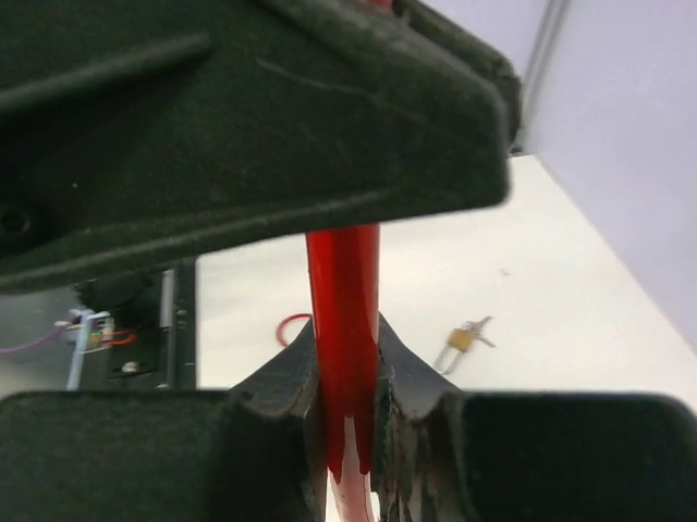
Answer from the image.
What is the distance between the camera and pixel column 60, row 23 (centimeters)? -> The depth is 4.5 cm.
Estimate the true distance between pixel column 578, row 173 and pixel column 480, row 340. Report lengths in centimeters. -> roughly 39.0 cm
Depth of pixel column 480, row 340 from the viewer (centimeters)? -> Estimated at 61.9 cm.
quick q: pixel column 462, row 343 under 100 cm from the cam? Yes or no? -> yes
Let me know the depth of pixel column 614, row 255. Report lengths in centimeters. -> 71.8 cm, roughly.
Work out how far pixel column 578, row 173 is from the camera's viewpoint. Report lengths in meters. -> 0.772 m.
